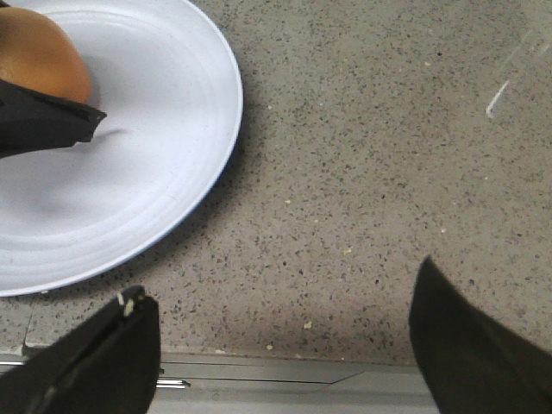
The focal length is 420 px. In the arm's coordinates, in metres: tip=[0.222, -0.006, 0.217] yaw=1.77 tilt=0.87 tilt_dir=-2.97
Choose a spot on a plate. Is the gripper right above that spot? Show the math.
Plate: pixel (84, 206)
Where the gripper would land: (278, 369)
Gap right in the image ~ -0.111 m
Gap up in the image ~ 0.089 m
Image right, in the arm's axes = (cos(yaw), sin(yaw)) = (cos(1.77), sin(1.77)) = (-0.198, 0.980)
Image up, in the arm's axes = (-sin(yaw), cos(yaw)) = (-0.980, -0.198)
Move = gap right * image right + gap up * image up = -0.111 * (-0.198, 0.980) + 0.089 * (-0.980, -0.198) = (-0.065, -0.126) m
Goal = tip + move = (0.222, -0.006) + (-0.065, -0.126) = (0.157, -0.132) m
Length of the move = sqrt((-0.065)**2 + (-0.126)**2) = 0.142 m
Lined up (within 0.02 m)? 0.142 >= 0.02, so no
